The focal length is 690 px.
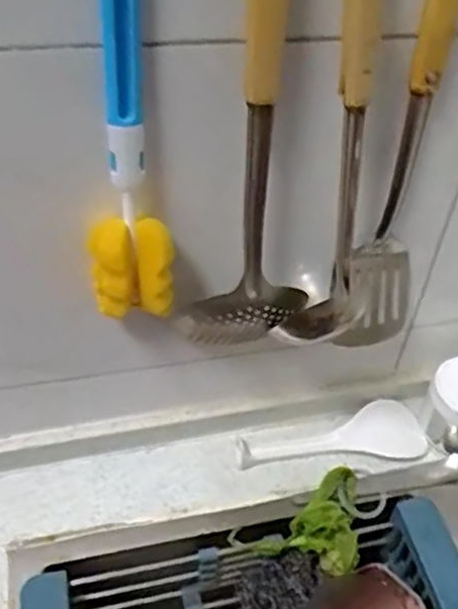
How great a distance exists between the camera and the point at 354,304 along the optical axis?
0.531 metres

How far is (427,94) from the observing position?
1.520 ft

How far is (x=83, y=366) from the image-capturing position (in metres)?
0.597

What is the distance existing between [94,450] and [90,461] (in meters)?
0.010

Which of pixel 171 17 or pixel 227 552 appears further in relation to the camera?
pixel 227 552

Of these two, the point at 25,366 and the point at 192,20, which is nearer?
the point at 192,20

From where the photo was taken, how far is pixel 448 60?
1.480 feet

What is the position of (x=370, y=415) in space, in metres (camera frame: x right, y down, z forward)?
(0.146, 0.115, 0.710)

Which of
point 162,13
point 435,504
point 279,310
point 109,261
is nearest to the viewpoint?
point 162,13

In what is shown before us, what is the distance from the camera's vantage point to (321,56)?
0.443 metres

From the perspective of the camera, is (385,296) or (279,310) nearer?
(279,310)

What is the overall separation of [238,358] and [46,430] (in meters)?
0.188

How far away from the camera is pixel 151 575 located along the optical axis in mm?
631

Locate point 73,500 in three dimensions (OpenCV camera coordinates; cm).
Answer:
(-14.2, 17.9, 64.1)

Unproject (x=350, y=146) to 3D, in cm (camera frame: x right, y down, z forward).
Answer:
(8.1, -10.5, 45.3)

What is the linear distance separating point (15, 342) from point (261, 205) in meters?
0.233

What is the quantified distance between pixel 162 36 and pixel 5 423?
15.06 inches

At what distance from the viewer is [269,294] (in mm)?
521

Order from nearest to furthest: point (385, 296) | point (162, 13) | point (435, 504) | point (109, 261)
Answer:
point (162, 13) < point (109, 261) < point (385, 296) < point (435, 504)

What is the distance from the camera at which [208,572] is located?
65.0cm

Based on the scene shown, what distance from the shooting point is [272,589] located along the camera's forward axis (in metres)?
0.649

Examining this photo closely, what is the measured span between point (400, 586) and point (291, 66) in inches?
18.82

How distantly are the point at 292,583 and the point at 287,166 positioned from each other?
1.279 ft
